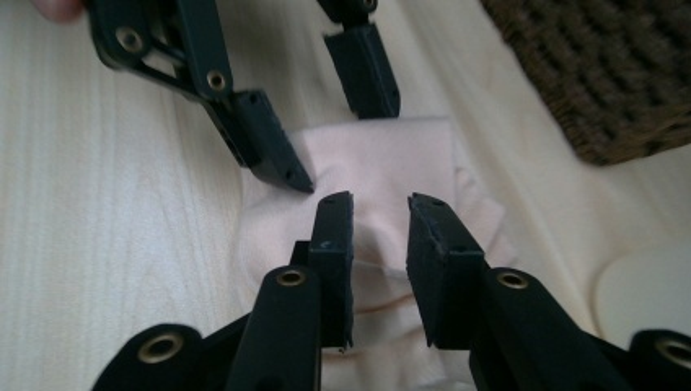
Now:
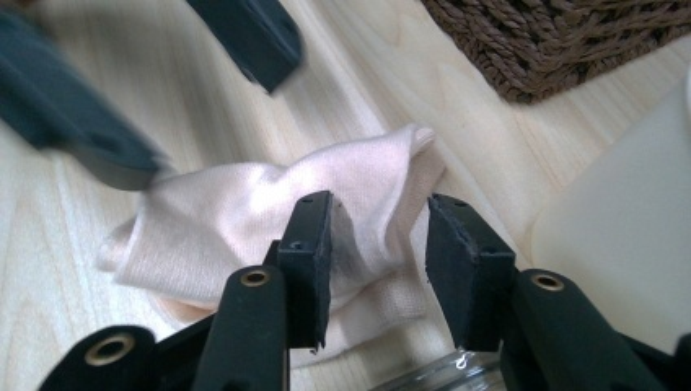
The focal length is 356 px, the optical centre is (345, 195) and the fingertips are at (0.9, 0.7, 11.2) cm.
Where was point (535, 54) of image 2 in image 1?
[623, 130]
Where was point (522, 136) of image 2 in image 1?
[592, 194]
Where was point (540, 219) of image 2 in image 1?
[604, 272]
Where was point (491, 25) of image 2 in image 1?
[584, 93]
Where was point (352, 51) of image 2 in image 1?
[447, 83]
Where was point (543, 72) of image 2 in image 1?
[626, 145]
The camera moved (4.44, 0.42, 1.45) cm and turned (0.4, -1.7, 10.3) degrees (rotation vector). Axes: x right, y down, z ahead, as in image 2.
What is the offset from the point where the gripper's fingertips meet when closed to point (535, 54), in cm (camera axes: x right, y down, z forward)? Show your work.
Same point in image 1: (623, 130)
Lens distortion: small
Corrected for the turn = (623, 130) rotated by (-0.4, 1.7, -10.3) degrees = (623, 80)
Shift in x = 623 − 535 = 88 px
Pixels from centre = 623 − 345 = 278 px
Depth = (focal length × move right − pixels from centre × move ahead) / shift = (356 × 4.44 − 278 × 1.45) / 88 = (1580.64 − 403.1) / 88 = 1177.54 / 88 = 13.4 cm
Right of the camera = (x − centre x) × depth / focal length = (535 − 345) × 13.4 / 356 = 7.2 cm
Down from the camera = (y − centre y) × depth / focal length = (54 − 195) × 13.4 / 356 = -5.3 cm
Offset = (right, down, depth) − fingertips = (7.2, -5.3, 13.4) − (0.9, 0.7, 11.2) = (6.3, -6.0, 2.2) cm
Would closing now pinch that exact spot? no
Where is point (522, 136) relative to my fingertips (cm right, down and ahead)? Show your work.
Same point in image 1: (592, 194)
Lens distortion: small
Corrected for the turn = (592, 194) rotated by (-0.4, 1.7, -10.3) degrees = (604, 150)
Shift in x = 604 − 522 = 82 px
Pixels from centre = 604 − 345 = 259 px
Depth = (focal length × move right − pixels from centre × move ahead) / shift = (356 × 4.44 − 259 × 1.45) / 82 = (1580.64 − 375.55) / 82 = 1205.09 / 82 = 14.7 cm
Right of the camera = (x − centre x) × depth / focal length = (522 − 345) × 14.7 / 356 = 7.3 cm
Down from the camera = (y − centre y) × depth / focal length = (136 − 195) × 14.7 / 356 = -2.4 cm
Offset = (right, down, depth) − fingertips = (7.3, -2.4, 14.7) − (0.9, 0.7, 11.2) = (6.4, -3.1, 3.5) cm
Would closing now pinch that exact spot? no
